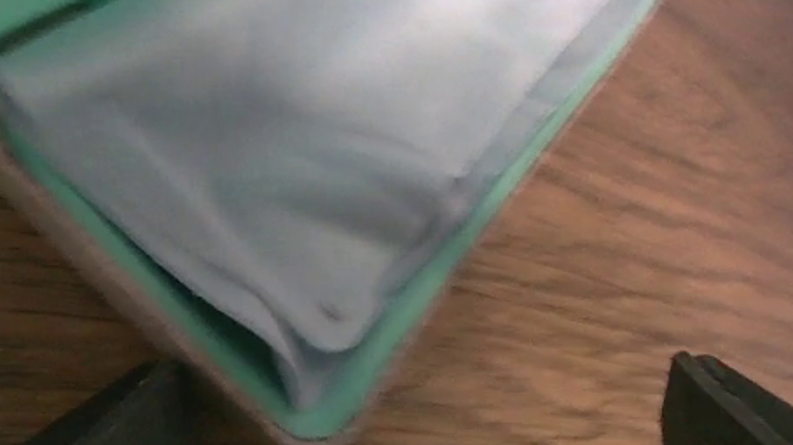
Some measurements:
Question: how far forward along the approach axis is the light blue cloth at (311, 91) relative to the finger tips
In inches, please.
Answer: 1.4 inches

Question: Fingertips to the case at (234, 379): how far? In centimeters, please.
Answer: 2.7 centimeters

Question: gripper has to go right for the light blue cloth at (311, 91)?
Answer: nope

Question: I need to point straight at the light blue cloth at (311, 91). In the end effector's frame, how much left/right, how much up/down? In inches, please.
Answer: left by 0.8 inches / up by 1.3 inches

